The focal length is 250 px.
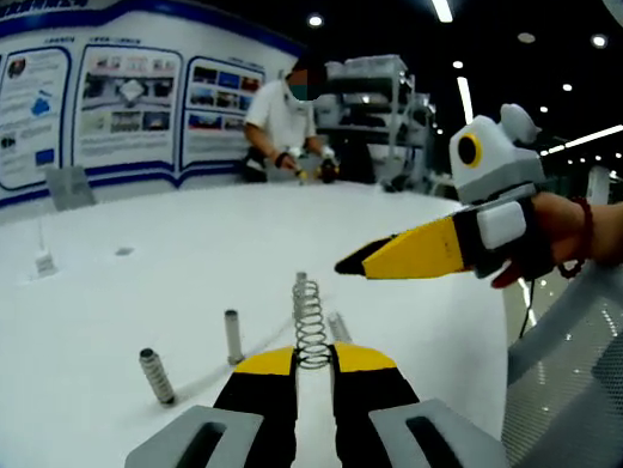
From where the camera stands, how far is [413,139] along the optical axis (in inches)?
122.38

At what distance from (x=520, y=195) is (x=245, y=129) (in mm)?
1510

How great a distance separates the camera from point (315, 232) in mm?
615

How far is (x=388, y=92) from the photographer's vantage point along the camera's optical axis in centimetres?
243.9

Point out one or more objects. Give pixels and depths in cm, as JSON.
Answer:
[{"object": "person", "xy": [282, 127], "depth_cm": 147.2}]

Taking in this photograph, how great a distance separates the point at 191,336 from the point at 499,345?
0.359 meters

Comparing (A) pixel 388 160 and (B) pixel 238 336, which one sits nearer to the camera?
(B) pixel 238 336

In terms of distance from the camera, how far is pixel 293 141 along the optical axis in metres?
1.556

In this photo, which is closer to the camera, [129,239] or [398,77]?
[129,239]

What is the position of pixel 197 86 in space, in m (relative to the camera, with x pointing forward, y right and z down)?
(1.902, -1.056, -1.368)

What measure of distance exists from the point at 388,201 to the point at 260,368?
115.0 cm

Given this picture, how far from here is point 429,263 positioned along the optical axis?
0.120m

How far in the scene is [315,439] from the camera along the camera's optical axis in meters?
0.140

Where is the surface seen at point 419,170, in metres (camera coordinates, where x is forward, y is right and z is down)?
(3.552, 1.652, -0.961)

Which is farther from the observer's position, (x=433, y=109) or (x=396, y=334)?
(x=433, y=109)

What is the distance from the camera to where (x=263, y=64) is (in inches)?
94.04

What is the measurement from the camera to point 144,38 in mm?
1290

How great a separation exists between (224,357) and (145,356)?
9.5 centimetres
